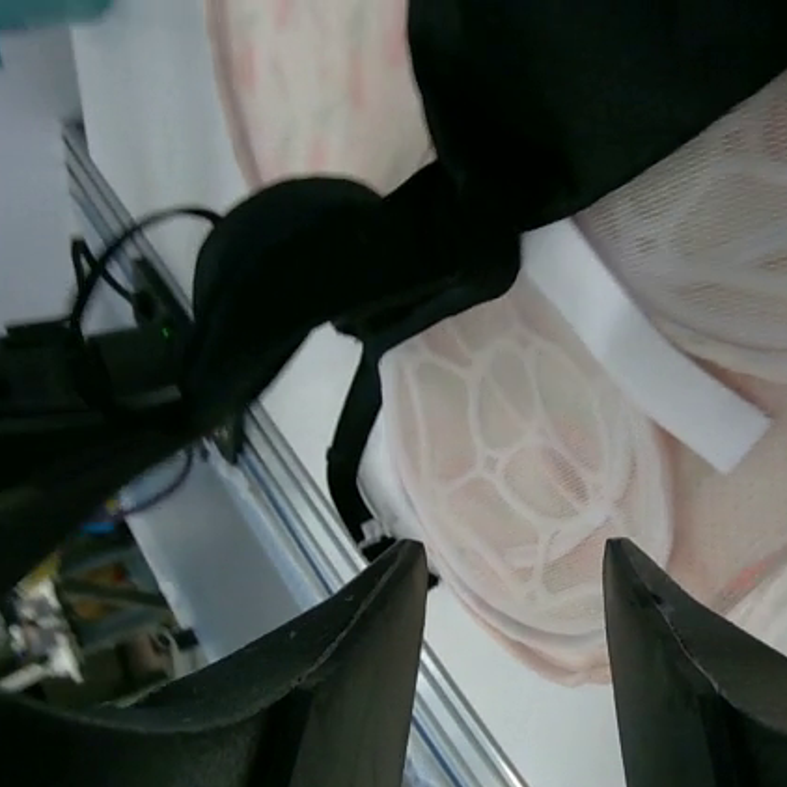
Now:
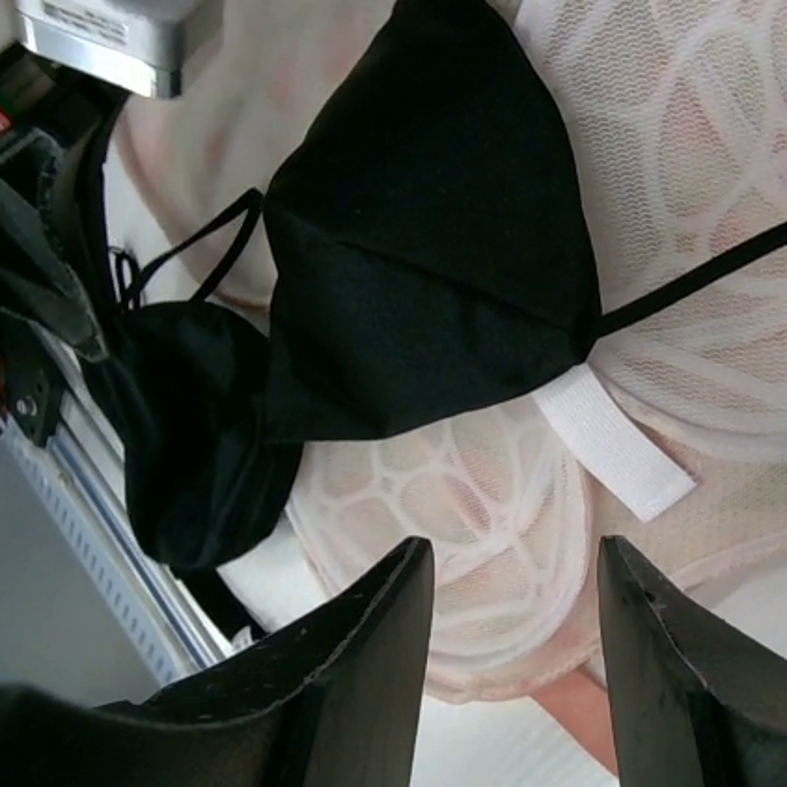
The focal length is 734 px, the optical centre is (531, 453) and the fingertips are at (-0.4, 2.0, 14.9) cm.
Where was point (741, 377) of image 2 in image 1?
out of view
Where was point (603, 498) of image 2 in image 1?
[678, 452]
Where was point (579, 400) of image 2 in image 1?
[627, 341]
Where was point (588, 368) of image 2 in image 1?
[629, 302]
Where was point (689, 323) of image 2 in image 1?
[741, 235]
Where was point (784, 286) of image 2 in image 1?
out of view
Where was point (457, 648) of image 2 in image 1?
[567, 627]
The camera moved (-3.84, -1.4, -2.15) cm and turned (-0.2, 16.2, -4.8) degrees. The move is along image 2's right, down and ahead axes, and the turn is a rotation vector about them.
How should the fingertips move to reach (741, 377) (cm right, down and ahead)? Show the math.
In image 1: out of view, so can't triangulate
Estimated depth ≈ 18.7 cm
Right of the camera = (x − centre x) × depth / focal length = (741 − 531) × 18.7 / 734 = 5.4 cm
Down from the camera = (y − centre y) × depth / focal length = (377 − 453) × 18.7 / 734 = -1.9 cm
Offset = (right, down, depth) − fingertips = (5.4, -1.9, 18.7) − (-0.4, 2.0, 14.9) = (5.8, -3.9, 3.8) cm
Between the fingers? no
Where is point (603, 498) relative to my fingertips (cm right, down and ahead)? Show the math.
In image 1: (678, 452)
Lens distortion: small
With the camera's turn undone = (678, 452) rotated by (0.2, -16.2, 4.8) degrees = (468, 453)
Shift in x = 468 − 603 = -135 px
Pixels from centre = 468 − 531 = -63 px
Depth = (focal length × move right − pixels from centre × move ahead) / shift = (734 × (-3.84) − (-63) × (-2.15)) / (-135) = (-2818.56 − 135.45) / (-135) = -2954.01 / (-135) = 21.9 cm
Right of the camera = (x − centre x) × depth / focal length = (603 − 531) × 21.9 / 734 = 2.1 cm
Down from the camera = (y − centre y) × depth / focal length = (498 − 453) × 21.9 / 734 = 1.3 cm
Offset = (right, down, depth) − fingertips = (2.1, 1.3, 21.9) − (-0.4, 2.0, 14.9) = (2.5, -0.7, 7.0) cm
Between the fingers? no
